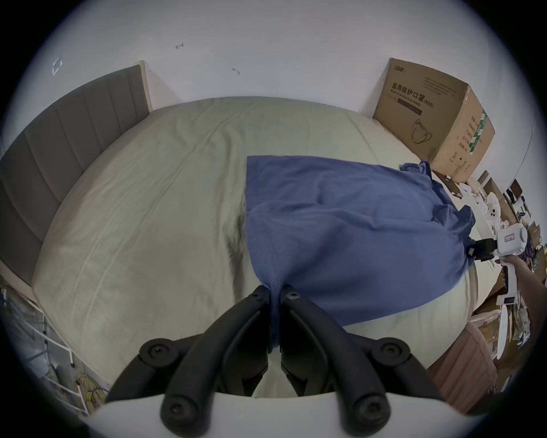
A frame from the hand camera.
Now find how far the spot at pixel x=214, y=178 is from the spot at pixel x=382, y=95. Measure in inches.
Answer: 46.9in
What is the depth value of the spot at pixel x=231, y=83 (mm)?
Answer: 701mm
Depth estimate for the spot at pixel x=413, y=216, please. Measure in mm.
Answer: 261mm
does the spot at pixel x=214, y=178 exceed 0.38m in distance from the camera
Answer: Nope
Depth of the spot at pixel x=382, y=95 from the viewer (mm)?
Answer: 698mm
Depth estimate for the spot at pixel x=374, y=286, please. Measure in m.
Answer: 0.173m
